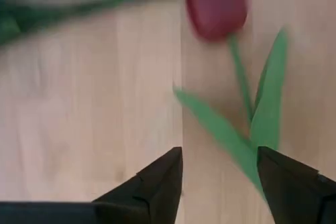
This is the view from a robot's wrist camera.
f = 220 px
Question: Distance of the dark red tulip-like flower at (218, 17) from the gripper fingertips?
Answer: 8.4 cm

